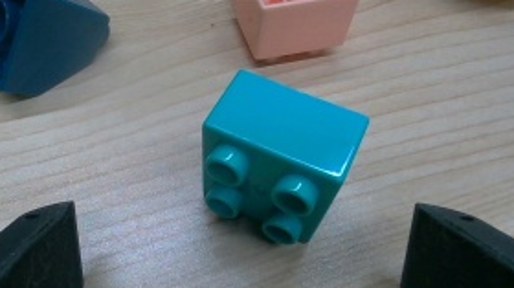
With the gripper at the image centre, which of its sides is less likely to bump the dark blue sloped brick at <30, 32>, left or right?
right
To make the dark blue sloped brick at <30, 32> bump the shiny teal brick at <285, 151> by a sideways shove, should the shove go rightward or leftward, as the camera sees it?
rightward
